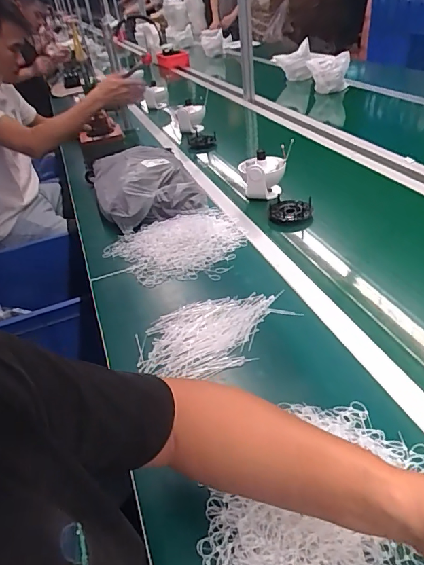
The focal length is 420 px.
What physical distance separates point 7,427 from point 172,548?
0.276 metres

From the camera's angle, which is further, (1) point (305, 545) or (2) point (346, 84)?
(2) point (346, 84)

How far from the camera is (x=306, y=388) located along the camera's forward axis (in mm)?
590

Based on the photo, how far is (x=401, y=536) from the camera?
0.308 meters

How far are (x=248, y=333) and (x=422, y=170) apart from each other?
0.763 metres

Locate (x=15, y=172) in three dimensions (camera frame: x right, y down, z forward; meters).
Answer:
(-0.642, -0.360, 1.382)

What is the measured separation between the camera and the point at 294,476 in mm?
347

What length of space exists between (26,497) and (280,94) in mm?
2278

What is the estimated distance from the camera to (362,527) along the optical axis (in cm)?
33.0

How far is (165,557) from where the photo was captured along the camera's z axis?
0.434 m

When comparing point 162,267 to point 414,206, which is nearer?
point 162,267

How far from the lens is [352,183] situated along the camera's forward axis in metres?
1.093

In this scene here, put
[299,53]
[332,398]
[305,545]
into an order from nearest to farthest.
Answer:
[305,545] → [332,398] → [299,53]

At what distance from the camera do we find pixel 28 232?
4.716 feet

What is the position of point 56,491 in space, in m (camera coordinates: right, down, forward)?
(-0.102, 0.138, 0.277)

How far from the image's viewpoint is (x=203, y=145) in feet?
4.633

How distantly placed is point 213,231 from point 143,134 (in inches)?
31.95

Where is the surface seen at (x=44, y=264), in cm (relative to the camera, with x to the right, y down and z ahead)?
(-53.9, -5.8, 135.8)

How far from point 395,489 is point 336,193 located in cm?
89.4

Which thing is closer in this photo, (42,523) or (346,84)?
(42,523)

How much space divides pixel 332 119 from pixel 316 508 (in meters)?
1.840

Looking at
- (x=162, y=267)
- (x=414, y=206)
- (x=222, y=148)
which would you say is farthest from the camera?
(x=222, y=148)

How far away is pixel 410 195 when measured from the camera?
3.390ft
